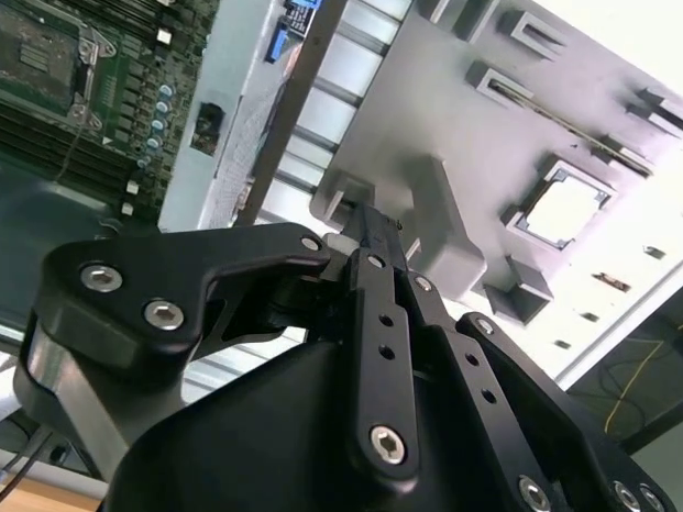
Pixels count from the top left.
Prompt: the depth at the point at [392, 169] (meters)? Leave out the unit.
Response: 0.338

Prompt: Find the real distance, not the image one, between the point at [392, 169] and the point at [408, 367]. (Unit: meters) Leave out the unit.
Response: 0.270

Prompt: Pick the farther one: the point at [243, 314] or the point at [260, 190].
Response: point at [260, 190]

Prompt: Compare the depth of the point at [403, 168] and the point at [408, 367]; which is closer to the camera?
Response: point at [408, 367]

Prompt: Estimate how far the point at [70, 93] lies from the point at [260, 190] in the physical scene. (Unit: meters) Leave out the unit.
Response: 0.149

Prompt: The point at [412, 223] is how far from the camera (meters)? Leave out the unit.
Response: 0.346

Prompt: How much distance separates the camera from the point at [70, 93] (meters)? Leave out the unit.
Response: 0.307

